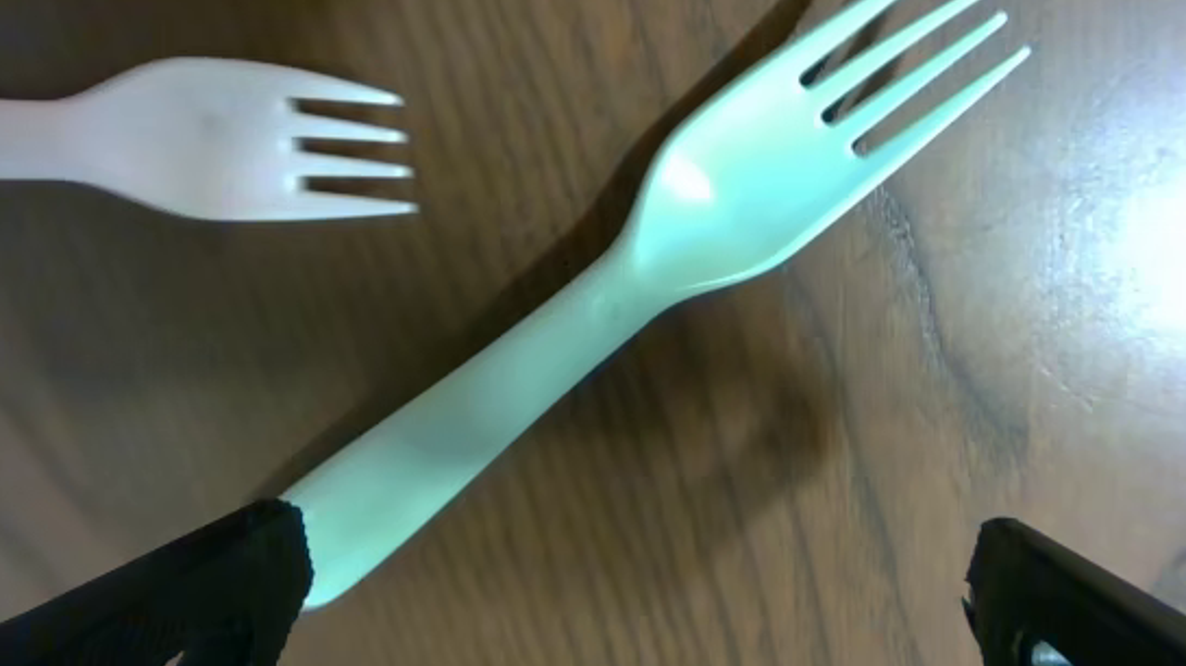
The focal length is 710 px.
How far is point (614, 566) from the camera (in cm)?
13.6
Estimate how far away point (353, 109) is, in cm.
11.4
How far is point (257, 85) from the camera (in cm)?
11.3
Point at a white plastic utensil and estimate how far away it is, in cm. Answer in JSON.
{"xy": [177, 136], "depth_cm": 11.6}
